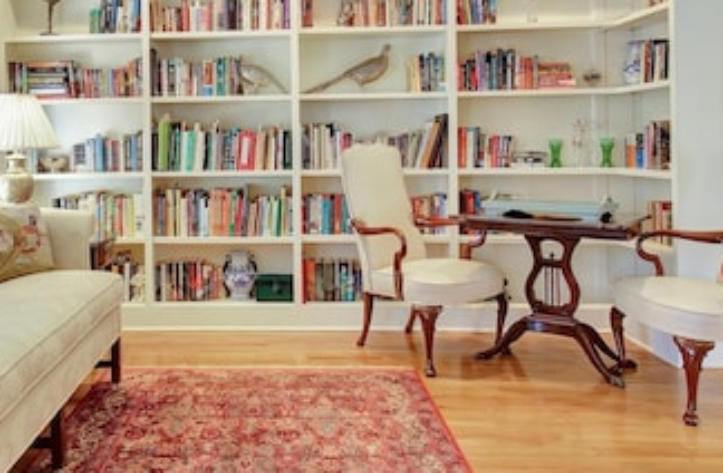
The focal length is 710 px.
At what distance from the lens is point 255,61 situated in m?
4.32

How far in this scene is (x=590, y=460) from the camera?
2727 mm

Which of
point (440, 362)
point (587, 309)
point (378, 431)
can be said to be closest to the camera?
point (378, 431)

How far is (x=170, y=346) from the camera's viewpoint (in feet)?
12.8

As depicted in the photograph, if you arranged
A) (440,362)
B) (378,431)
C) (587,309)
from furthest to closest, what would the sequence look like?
(587,309) > (440,362) > (378,431)

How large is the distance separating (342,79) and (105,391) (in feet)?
7.59

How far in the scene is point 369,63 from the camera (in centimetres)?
437

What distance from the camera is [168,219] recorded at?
416 centimetres

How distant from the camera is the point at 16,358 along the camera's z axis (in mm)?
1905

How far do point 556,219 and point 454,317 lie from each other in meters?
1.12

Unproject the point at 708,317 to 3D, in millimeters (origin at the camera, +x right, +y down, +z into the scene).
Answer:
(1330, 300, 3151)

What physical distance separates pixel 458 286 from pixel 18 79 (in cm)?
280

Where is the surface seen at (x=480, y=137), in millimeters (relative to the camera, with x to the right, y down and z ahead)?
(687, -607, 4418)

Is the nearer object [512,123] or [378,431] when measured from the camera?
[378,431]

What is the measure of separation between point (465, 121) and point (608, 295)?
1.34 m

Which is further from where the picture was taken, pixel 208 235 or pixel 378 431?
pixel 208 235

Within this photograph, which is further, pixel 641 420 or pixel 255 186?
pixel 255 186

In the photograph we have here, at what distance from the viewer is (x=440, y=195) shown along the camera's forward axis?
449 centimetres

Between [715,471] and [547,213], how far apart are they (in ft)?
4.32

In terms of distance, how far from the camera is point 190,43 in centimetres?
429

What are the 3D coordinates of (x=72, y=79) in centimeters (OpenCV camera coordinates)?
(-174, -94, 401)

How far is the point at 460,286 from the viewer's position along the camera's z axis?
11.8ft

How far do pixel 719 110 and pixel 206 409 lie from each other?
9.34ft
